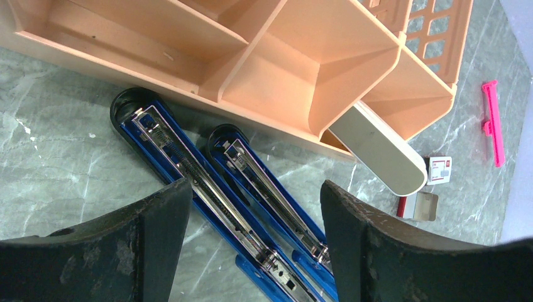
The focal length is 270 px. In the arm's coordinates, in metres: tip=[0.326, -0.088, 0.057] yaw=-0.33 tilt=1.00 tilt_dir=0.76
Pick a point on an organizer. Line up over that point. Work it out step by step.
Organizer: pixel (273, 63)
Spot straight below the gripper: (224, 177)
Error right in the picture ≈ 0.028 m
Error up in the picture ≈ 0.075 m
Picture right, in the arm's axes = (cos(yaw), sin(yaw)) = (cos(-0.33), sin(-0.33)) = (0.946, -0.324)
Picture up, in the arm's axes = (-sin(yaw), cos(yaw)) = (0.324, 0.946)
Move = error right * picture right + error up * picture up = 0.028 * (0.946, -0.324) + 0.075 * (0.324, 0.946) = (0.051, 0.062) m
Goal = tip + move = (0.326, -0.088) + (0.051, 0.062) = (0.377, -0.026) m
Length of the move = sqrt(0.051^2 + 0.062^2) = 0.080 m
Already lined up (within 0.02 m)? 0.080 >= 0.02, so no
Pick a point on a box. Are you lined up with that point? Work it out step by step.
Box: pixel (417, 207)
Spot straight below the gripper: (224, 177)
Error right in the picture ≈ 0.277 m
Error up in the picture ≈ -0.059 m
Picture right, in the arm's axes = (cos(yaw), sin(yaw)) = (cos(-0.33), sin(-0.33)) = (0.946, -0.324)
Picture up, in the arm's axes = (-sin(yaw), cos(yaw)) = (0.324, 0.946)
Move = error right * picture right + error up * picture up = 0.277 * (0.946, -0.324) + (-0.059) * (0.324, 0.946) = (0.243, -0.146) m
Goal = tip + move = (0.326, -0.088) + (0.243, -0.146) = (0.569, -0.234) m
Length of the move = sqrt(0.243^2 + (-0.146)^2) = 0.283 m
Lined up (within 0.02 m)? 0.283 >= 0.02, so no
